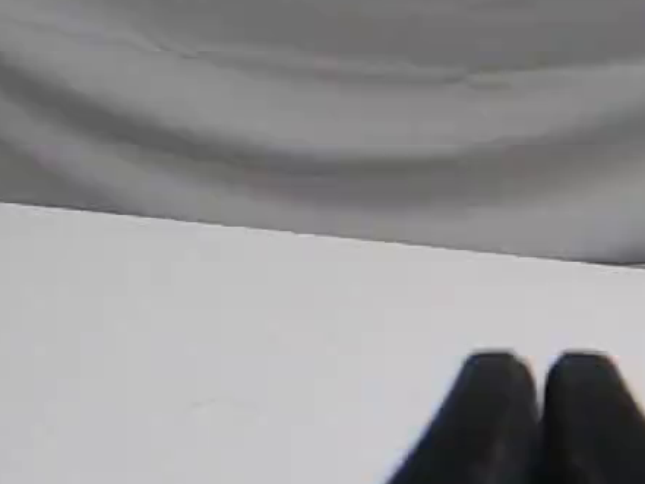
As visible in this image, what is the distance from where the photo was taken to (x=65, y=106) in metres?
1.347

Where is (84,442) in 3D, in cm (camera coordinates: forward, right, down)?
(54.7, -9.0, 7.6)

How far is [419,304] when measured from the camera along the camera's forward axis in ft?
2.139

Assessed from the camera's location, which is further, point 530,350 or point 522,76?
point 522,76

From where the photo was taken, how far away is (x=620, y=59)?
4.089ft

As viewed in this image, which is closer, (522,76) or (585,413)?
(585,413)

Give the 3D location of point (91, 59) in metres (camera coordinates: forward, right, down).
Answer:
(1.319, -0.218, -0.176)

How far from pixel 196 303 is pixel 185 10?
27.12 inches

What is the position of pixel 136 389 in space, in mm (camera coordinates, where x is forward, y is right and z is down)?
(580, -75, 60)

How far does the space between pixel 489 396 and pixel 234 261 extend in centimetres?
58.3

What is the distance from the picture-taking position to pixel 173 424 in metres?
0.558

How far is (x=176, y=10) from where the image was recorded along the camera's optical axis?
1.289 metres

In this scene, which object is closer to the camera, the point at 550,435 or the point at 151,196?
the point at 550,435

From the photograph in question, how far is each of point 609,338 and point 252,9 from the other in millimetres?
728

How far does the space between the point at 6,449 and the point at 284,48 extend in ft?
2.616

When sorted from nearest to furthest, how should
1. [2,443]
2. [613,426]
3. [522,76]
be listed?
[613,426], [2,443], [522,76]

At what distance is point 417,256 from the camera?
0.701 m

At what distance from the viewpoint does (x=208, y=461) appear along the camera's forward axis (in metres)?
0.537

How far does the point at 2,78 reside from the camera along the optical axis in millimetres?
1343

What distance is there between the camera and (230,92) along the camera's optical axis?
4.331 feet

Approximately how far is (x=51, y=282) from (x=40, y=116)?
72.8cm

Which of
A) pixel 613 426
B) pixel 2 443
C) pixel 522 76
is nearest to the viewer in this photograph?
pixel 613 426

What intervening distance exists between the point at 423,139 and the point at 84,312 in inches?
28.56
